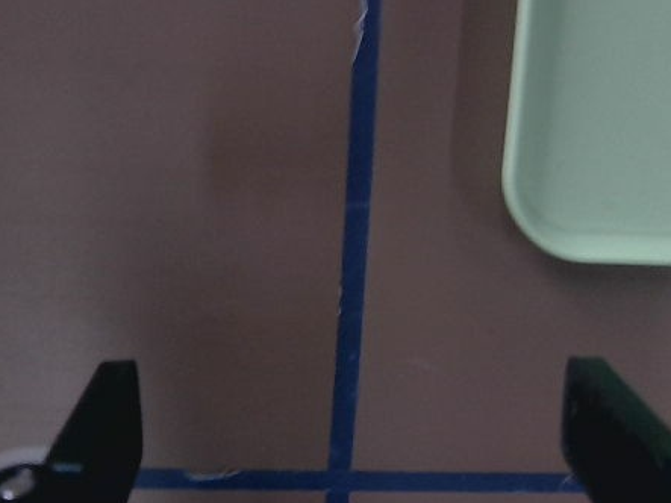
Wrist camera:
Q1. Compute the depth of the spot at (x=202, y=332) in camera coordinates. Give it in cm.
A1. 28 cm from the camera.

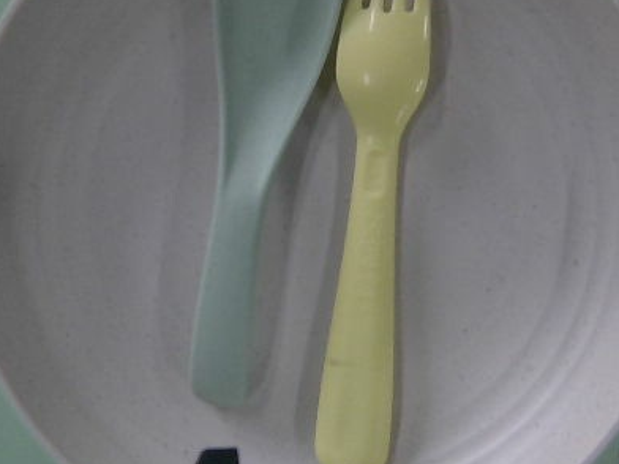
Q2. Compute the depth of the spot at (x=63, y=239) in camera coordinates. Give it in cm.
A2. 23 cm from the camera.

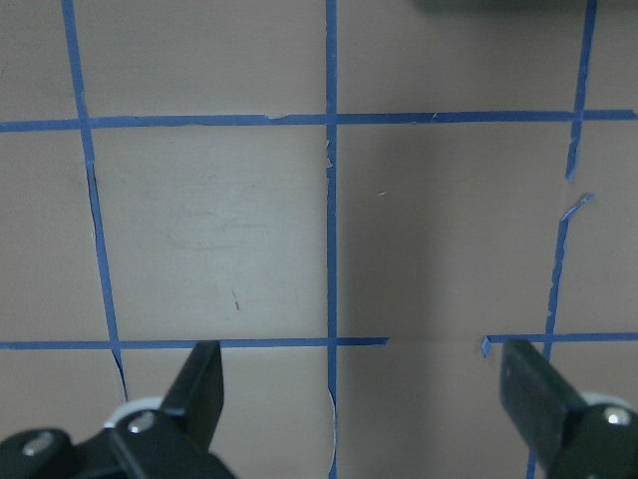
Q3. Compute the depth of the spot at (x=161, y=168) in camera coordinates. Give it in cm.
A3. 46 cm from the camera.

